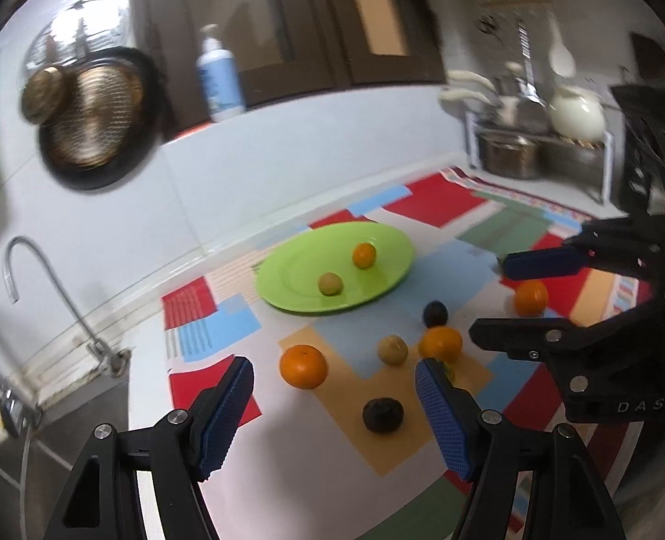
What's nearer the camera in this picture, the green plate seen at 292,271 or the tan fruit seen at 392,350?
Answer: The tan fruit
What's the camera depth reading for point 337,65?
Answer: 48.9 cm
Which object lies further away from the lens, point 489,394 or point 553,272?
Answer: Point 489,394
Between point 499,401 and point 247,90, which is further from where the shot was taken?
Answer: Point 247,90
